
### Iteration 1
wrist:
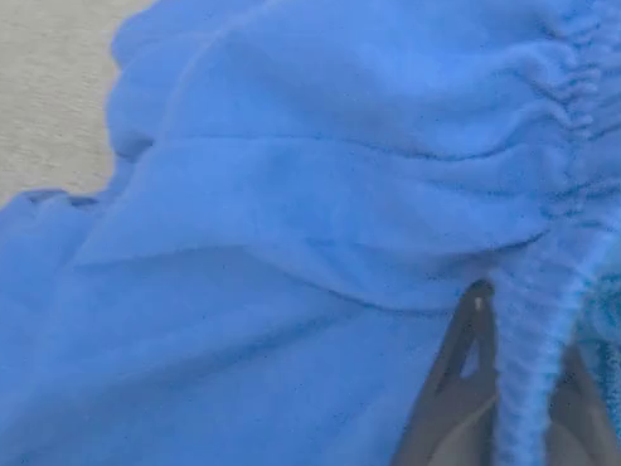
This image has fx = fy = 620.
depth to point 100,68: 29 centimetres.
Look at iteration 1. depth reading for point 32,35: 32 centimetres.

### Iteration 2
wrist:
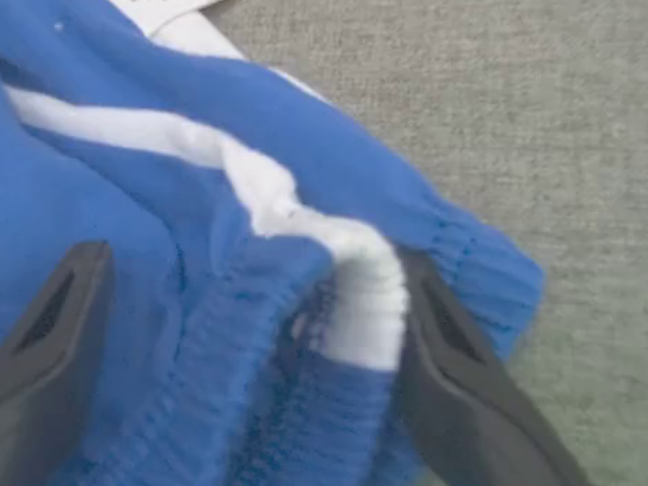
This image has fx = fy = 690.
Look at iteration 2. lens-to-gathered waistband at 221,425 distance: 9 centimetres.
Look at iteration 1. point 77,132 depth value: 28 centimetres.

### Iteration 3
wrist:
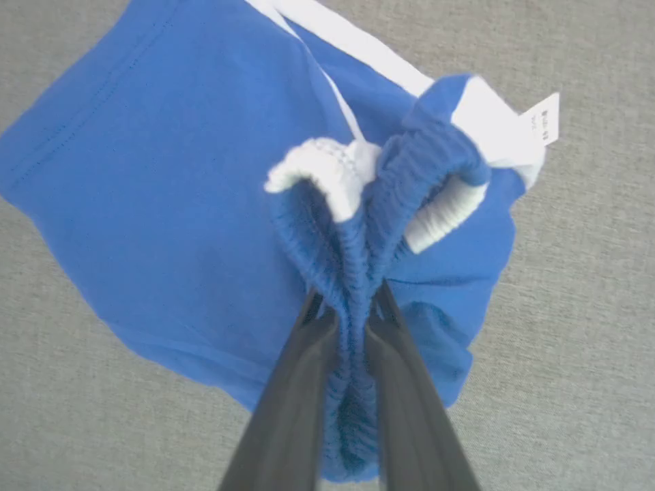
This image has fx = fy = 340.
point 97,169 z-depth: 16 centimetres.

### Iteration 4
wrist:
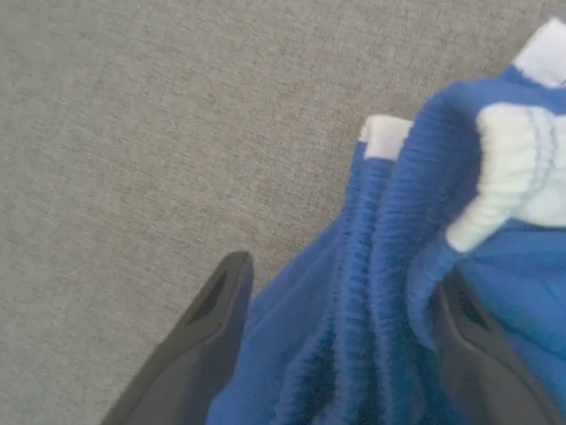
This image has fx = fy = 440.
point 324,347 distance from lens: 11 centimetres.
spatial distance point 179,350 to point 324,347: 4 centimetres.
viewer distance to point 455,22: 13 centimetres.
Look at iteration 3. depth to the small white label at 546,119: 15 centimetres.
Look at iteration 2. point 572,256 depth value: 11 centimetres.
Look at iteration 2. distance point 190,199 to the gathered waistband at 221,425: 4 centimetres.
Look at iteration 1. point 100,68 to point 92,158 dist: 5 centimetres.
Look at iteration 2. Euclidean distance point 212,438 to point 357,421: 2 centimetres.
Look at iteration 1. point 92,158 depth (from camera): 27 centimetres.
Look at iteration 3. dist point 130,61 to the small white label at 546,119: 20 centimetres.
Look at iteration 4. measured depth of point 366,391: 10 centimetres.
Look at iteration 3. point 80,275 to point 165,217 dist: 5 centimetres.
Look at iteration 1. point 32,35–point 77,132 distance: 7 centimetres.
